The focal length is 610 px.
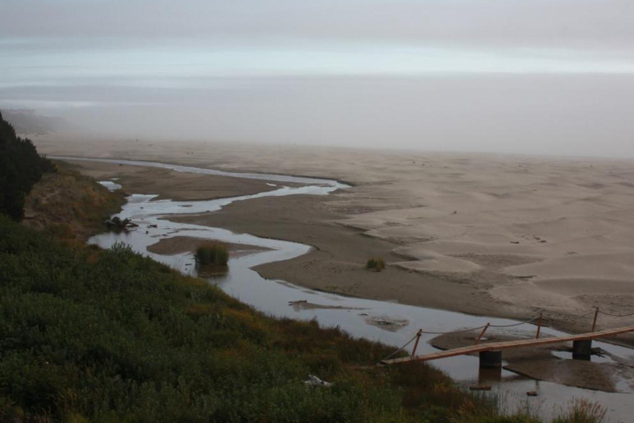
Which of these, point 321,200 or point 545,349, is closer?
point 545,349

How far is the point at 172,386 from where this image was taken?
8217 mm

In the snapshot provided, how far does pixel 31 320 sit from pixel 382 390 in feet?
16.8

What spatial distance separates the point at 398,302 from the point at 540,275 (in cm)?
595

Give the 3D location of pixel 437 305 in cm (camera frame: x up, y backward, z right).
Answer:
(-271, -1768, 350)

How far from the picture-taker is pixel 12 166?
78.9 ft

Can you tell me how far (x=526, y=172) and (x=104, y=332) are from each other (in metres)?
63.8

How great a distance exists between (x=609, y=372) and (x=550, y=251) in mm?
12461

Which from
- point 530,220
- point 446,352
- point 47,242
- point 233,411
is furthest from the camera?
point 530,220

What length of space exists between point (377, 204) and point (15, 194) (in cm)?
2249

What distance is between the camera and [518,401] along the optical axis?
10543mm

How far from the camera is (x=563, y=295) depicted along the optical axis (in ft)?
60.6

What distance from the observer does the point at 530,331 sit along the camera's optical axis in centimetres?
1544

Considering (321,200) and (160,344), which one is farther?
(321,200)

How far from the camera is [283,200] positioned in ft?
134

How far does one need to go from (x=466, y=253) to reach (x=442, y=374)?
13.3 m

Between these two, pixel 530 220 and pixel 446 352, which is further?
pixel 530 220

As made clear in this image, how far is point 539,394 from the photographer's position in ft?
36.5

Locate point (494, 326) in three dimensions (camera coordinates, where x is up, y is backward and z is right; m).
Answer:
(-2.99, -15.74, 4.61)

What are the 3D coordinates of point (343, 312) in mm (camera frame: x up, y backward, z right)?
(-2742, -16794, 747)

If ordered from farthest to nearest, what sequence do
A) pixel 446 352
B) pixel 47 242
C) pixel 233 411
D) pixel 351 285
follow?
pixel 351 285
pixel 47 242
pixel 446 352
pixel 233 411

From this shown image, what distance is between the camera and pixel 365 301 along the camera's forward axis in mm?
18026

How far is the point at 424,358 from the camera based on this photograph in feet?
38.5
